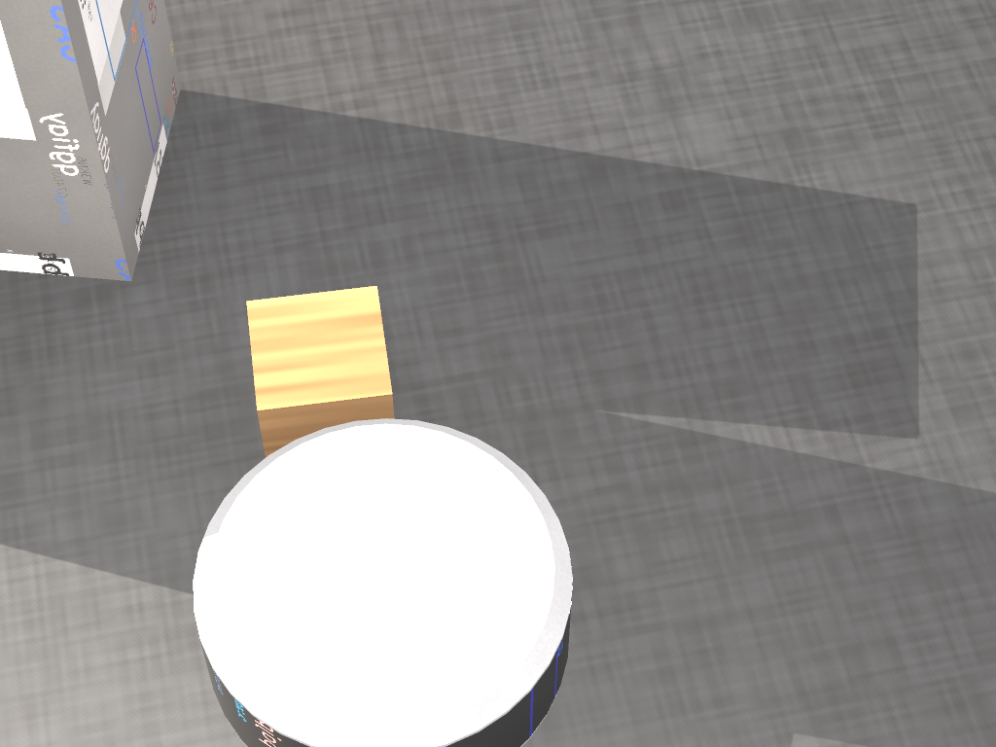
### distance the cube at (318, 363) and the can at (384, 593)
Give it in mm. No need to be exact. Tell me briefly.
The estimated distance from the can at (384, 593) to the cube at (318, 363) is 66mm.

### What is the distance between the spot at (768, 457) and the spot at (465, 444), measured point to point? Give it in mm. No need to be exact. Tell me briefly.
The vector from the spot at (768, 457) to the spot at (465, 444) has a length of 85mm.

### Let me check the distance from the spot at (434, 599) to the spot at (1, 198). Give it in mm. No need to be exact. Tell me briefly.
The spot at (434, 599) and the spot at (1, 198) sit about 160mm from each other.

### What's the z-distance of the spot at (375, 139) from the camera? Give it in mm. No need to be exact. Tell me briefly.
From the viewpoint of this photo, the spot at (375, 139) is 572mm away.

### Check whether the distance from the camera to the spot at (434, 599) exceeds 800mm. (yes/no)
No.

### How far from the spot at (374, 576) is the spot at (375, 139)? Give it in mm. No need to be exact. Tell me briefly.
A string stretched from the spot at (375, 139) to the spot at (374, 576) would measure 160mm.

### Less than 1100mm between the lens and the cube at (318, 363)? (yes/no)
Yes.

### Where along the depth axis is the can at (384, 593), counting from the camera? Give it in mm. No need to be exact. Tell me briefly.
From the viewpoint of this photo, the can at (384, 593) is 454mm away.

